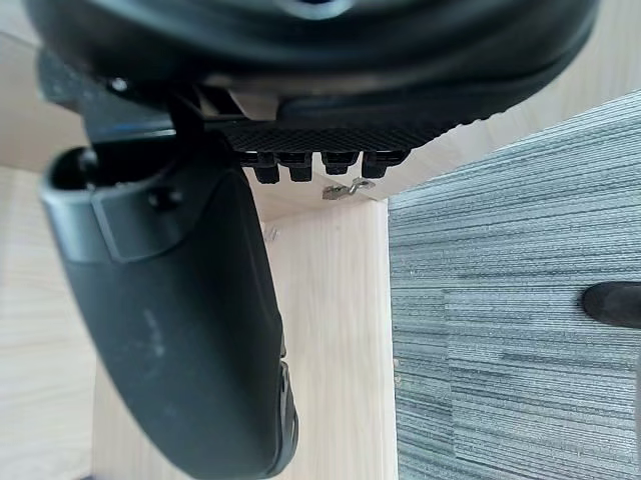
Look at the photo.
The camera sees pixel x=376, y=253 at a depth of 65.8 centimetres.
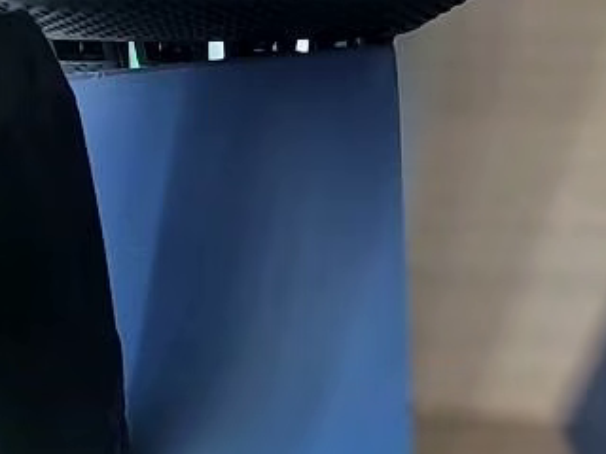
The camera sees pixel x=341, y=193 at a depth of 9.6 centimetres.
